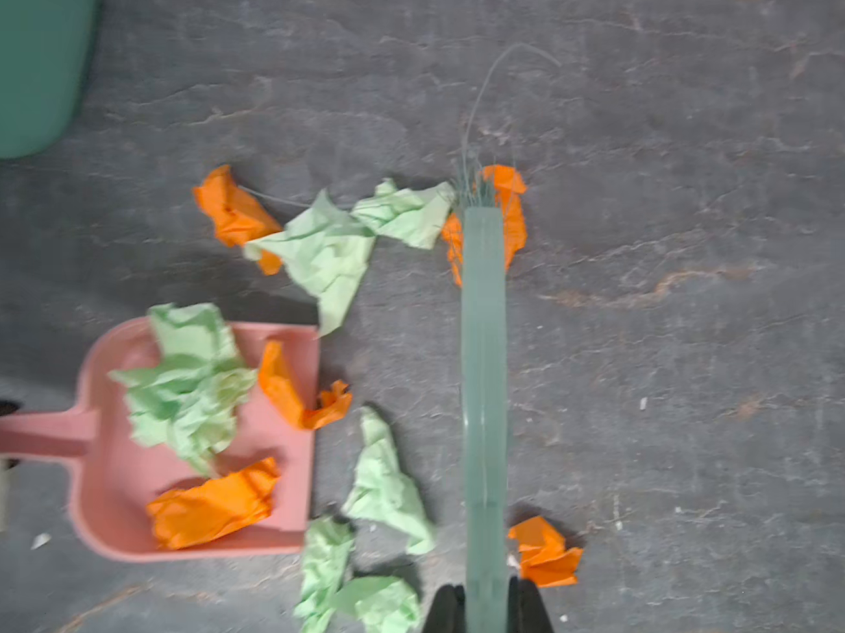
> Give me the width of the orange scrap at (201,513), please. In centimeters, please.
approximately 3.5 cm
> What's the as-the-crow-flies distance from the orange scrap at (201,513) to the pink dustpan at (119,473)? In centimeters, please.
approximately 5.9 cm
